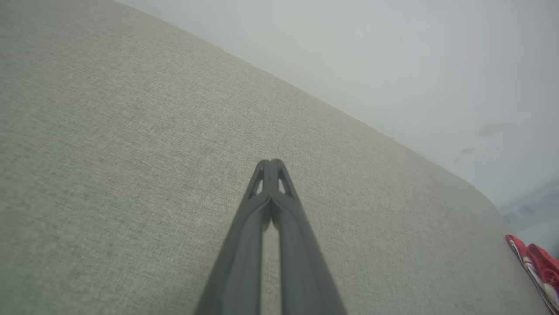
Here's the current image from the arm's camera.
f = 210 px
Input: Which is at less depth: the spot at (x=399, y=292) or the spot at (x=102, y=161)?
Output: spot at (x=102, y=161)
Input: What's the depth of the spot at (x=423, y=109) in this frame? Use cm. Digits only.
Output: 65.5
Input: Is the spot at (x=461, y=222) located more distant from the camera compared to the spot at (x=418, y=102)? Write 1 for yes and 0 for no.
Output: 0
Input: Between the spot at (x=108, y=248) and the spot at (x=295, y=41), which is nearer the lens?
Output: spot at (x=108, y=248)
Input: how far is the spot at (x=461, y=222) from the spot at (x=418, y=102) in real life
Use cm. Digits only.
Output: 41.4
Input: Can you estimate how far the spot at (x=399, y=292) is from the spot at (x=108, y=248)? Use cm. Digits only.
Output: 25.5
